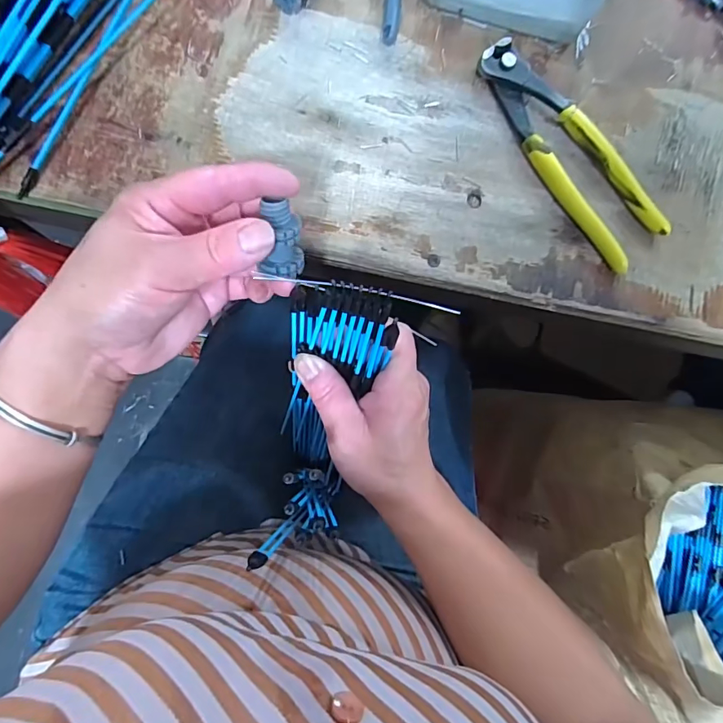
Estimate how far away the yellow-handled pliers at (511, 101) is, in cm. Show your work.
Edges: (477, 64), (628, 264)
Physical span across the view ≈ 16.5 cm
Span in the image = √((628 − 477)² + (264 − 64)²) = 251 px
Focal length ≈ 460 px
Distance from the camera = focal length × physical span ÷ span in the image = 460 × 16.5 ÷ 251 = 30.2 cm
